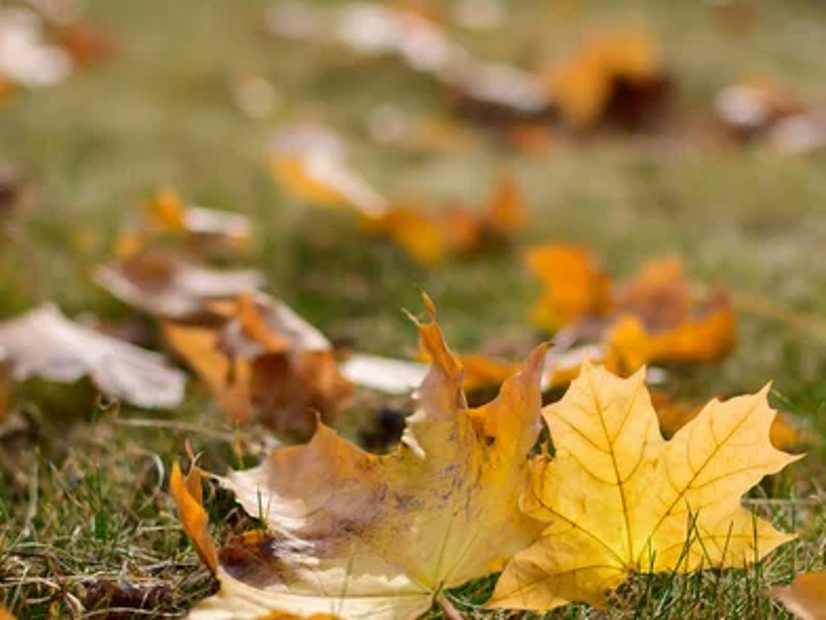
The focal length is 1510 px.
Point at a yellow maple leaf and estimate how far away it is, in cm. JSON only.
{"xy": [384, 509], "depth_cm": 40.9}
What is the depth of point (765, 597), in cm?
41.3
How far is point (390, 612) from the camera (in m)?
0.39
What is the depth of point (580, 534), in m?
0.41
